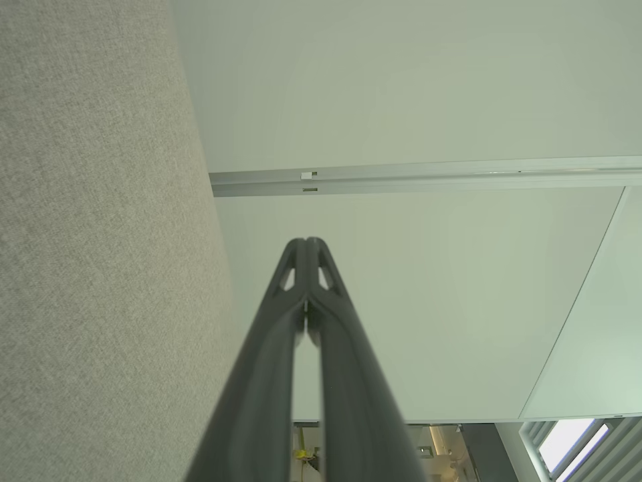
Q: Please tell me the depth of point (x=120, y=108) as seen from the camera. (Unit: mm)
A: Approximately 215 millimetres.
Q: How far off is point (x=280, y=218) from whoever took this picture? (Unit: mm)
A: Approximately 812 millimetres.
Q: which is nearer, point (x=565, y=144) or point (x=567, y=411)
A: Point (x=565, y=144).
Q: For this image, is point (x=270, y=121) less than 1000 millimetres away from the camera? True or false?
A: True.
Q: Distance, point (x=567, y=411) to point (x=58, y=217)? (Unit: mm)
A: Approximately 1619 millimetres.
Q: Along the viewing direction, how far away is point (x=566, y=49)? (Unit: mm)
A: Approximately 600 millimetres.
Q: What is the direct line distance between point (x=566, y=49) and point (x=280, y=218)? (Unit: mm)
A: Approximately 661 millimetres.
